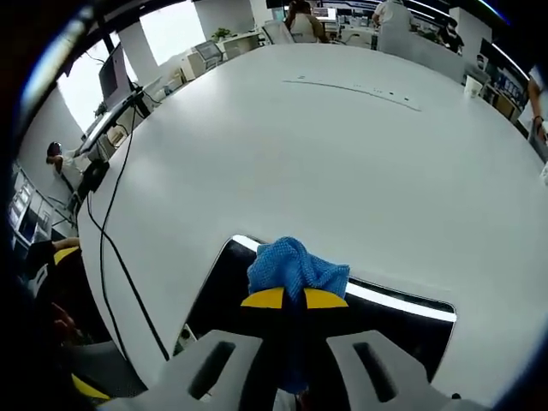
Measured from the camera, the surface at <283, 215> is 166 millimetres away.
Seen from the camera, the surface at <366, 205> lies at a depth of 159 millimetres.
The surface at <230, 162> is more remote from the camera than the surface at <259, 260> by 100 millimetres.
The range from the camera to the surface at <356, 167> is 184 millimetres.
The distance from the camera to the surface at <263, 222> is 165 millimetres.
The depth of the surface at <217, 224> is 171 millimetres.
